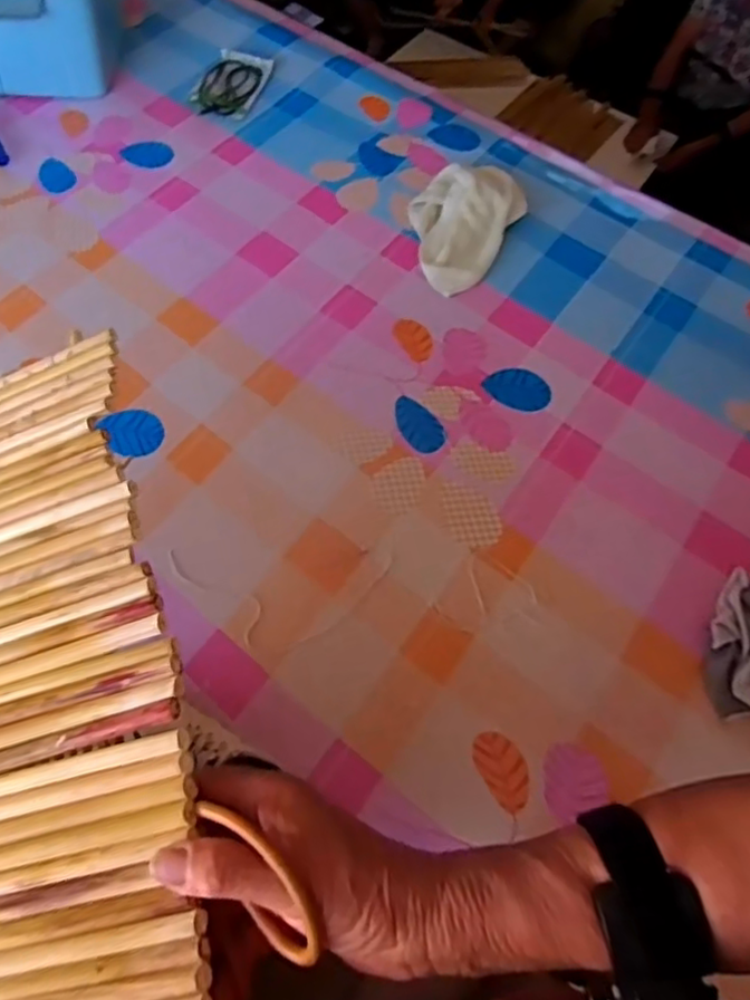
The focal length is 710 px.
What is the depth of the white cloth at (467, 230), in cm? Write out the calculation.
Edge pixels: (505, 171), (431, 287)
Actual span ≈ 21.4 cm
Span in pixels = √((505 − 431)² + (287 − 171)²) = 138 px
Depth = focal length × actual span ÷ span in pixels = 710 × 21.4 ÷ 138 = 110.1 cm
